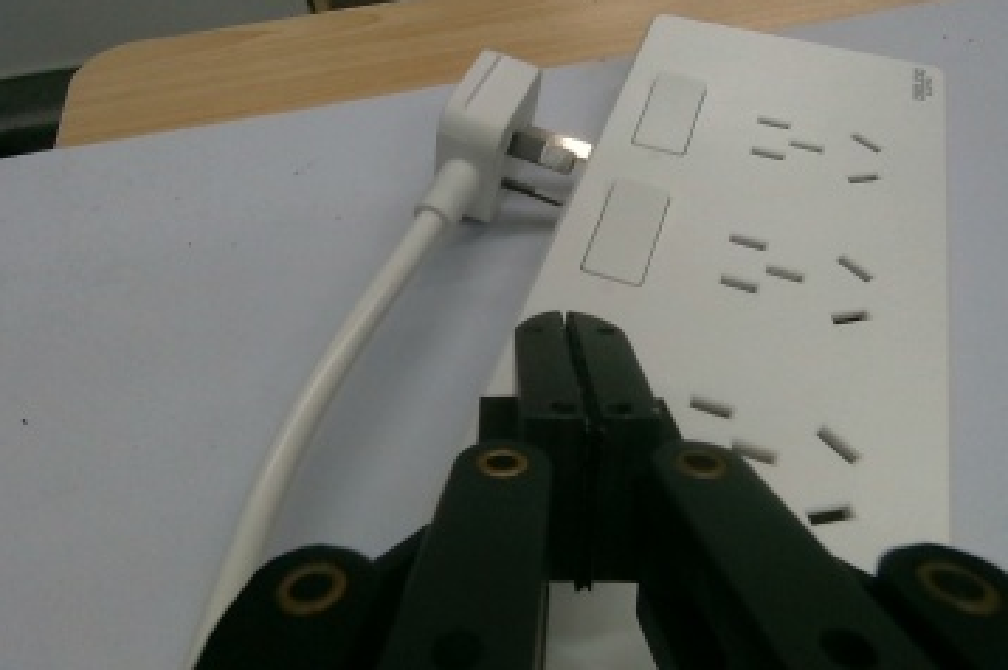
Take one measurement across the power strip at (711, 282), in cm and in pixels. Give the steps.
Physical size ≈ 8.4 cm
Edge pixels: (549, 251), (945, 327)
Apparent size = √((945 - 549)² + (327 - 251)²) = 403 px
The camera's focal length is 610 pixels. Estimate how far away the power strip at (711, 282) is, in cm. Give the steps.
Depth = focal length · physical size / apparent size = 610 · 8.4 / 403 = 12.7 cm
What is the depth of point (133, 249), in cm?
17.4
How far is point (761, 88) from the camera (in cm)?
16.9
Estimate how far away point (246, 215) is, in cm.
18.0
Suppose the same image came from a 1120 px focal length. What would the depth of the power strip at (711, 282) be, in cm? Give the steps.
Depth = focal length · physical size / apparent size = 1120 · 8.4 / 403 = 23.3 cm
